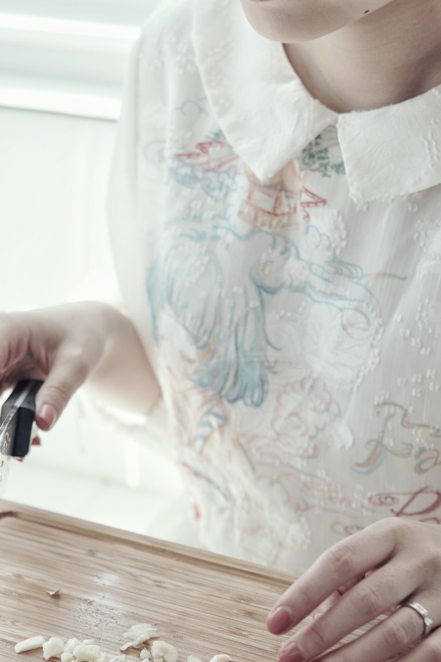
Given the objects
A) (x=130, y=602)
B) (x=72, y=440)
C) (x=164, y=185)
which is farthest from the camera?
(x=72, y=440)

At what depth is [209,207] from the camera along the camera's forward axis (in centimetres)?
105

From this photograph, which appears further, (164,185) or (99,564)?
(164,185)

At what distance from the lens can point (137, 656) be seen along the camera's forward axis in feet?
2.37

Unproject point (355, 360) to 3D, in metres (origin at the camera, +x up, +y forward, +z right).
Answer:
(-0.03, 0.94, 0.13)

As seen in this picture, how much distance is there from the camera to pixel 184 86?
3.56 feet

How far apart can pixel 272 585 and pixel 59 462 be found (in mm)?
930

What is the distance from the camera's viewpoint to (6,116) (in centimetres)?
156

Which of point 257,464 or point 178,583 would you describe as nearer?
point 178,583

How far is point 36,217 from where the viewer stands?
1.56 meters

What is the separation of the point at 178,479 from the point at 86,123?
58cm

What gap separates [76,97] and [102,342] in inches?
22.2

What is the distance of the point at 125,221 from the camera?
118 centimetres

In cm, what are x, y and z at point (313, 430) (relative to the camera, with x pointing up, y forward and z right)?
(-10, 99, 9)

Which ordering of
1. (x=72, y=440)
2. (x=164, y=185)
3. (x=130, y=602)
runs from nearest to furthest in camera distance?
(x=130, y=602)
(x=164, y=185)
(x=72, y=440)

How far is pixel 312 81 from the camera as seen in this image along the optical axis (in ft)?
3.29

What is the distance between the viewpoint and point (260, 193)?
101 cm

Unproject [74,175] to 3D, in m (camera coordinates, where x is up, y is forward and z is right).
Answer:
(0.23, 1.52, -0.22)

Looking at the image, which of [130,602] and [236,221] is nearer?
[130,602]

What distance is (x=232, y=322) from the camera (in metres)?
1.03

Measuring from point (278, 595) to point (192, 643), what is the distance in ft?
0.29

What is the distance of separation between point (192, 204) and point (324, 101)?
176mm

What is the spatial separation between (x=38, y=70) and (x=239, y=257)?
0.76 metres
